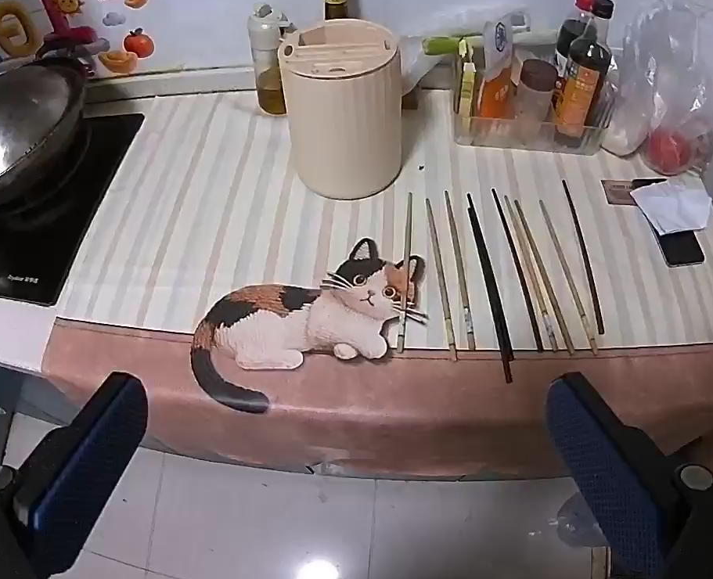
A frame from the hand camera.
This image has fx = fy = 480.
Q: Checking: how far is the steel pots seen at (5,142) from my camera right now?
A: 548 millimetres
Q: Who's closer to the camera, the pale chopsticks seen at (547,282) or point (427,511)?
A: the pale chopsticks seen at (547,282)
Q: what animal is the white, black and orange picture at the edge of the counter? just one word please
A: cat
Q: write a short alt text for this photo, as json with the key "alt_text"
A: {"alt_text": "a kitchen counter with a striped cover, a row of loose chopsticks, a cream container and a calico cat design, seen between two gripper fingers"}
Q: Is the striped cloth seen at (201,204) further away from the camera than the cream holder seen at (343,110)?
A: yes
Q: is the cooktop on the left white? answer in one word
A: no
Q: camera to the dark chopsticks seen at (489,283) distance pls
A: 569 millimetres
